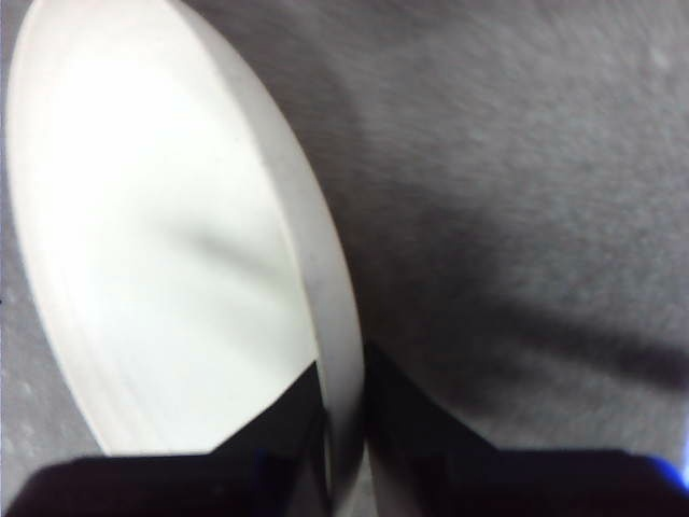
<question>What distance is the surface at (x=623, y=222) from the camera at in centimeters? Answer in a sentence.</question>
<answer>The camera sees the surface at (x=623, y=222) at a depth of 10.6 cm.</answer>
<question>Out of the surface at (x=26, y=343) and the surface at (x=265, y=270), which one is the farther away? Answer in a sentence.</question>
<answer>Between the surface at (x=26, y=343) and the surface at (x=265, y=270), the greater distance from the camera belongs to the surface at (x=26, y=343).</answer>
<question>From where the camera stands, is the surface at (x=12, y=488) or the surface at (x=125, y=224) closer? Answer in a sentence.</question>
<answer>Weighing the surface at (x=12, y=488) against the surface at (x=125, y=224) for camera distance, the nearer is the surface at (x=125, y=224).</answer>
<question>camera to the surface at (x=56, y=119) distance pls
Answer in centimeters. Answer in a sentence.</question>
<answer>Relative to the camera, the surface at (x=56, y=119) sits at a depth of 18.4 cm.</answer>
